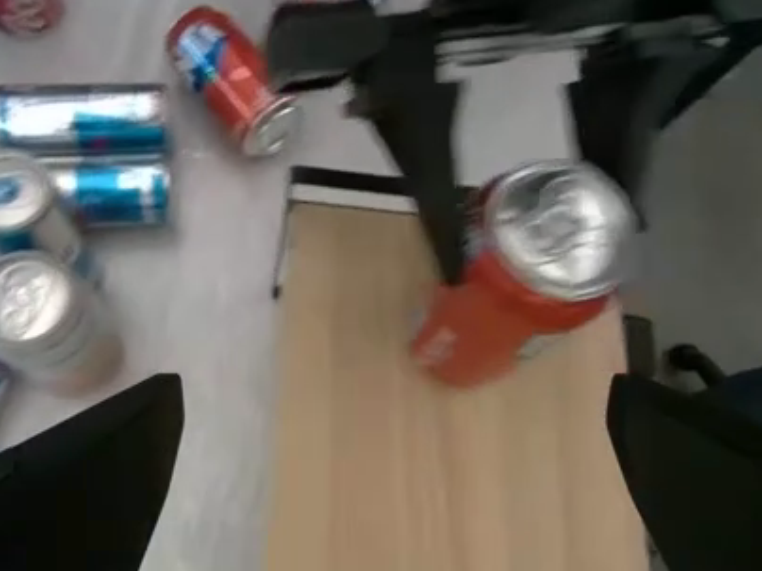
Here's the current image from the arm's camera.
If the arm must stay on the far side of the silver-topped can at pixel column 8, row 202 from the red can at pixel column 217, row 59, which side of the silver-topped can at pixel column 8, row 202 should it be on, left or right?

left

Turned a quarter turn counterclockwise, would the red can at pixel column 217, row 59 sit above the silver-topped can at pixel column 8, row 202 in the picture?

yes

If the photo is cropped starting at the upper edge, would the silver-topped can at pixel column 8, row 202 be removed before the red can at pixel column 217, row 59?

no

